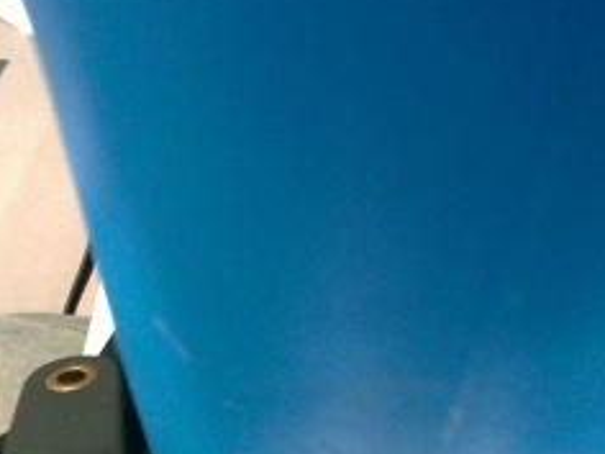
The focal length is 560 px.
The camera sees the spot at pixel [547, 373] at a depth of 5.1 cm.
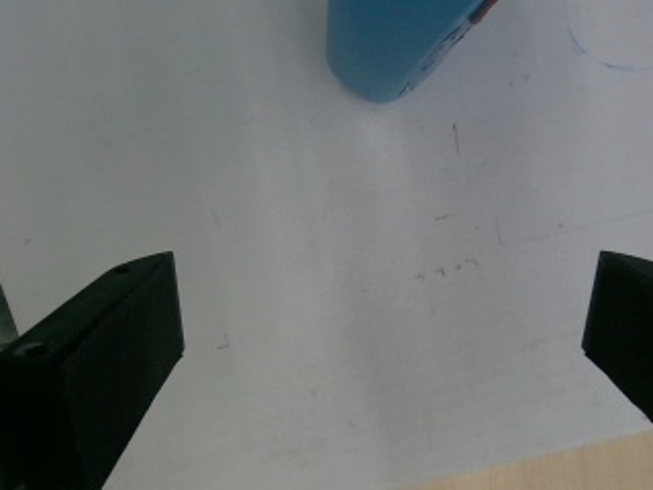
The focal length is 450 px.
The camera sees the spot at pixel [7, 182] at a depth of 21.9 cm.
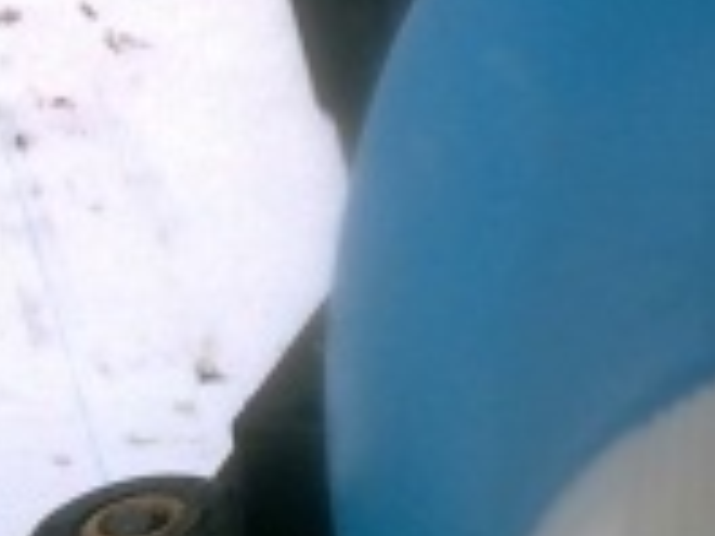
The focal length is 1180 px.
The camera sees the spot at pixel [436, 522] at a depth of 8.1 cm.
